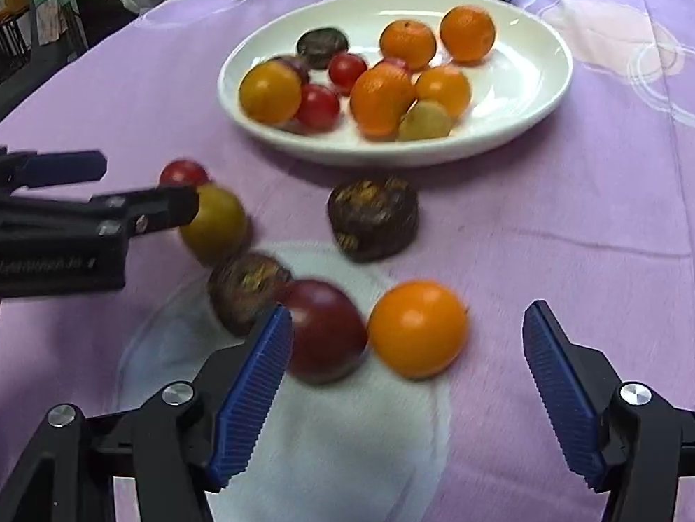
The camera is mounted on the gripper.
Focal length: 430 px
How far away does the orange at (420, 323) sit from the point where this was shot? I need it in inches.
6.0 inches.

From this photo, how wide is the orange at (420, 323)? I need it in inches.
1.5 inches.

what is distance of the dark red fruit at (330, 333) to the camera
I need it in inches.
5.9 inches.

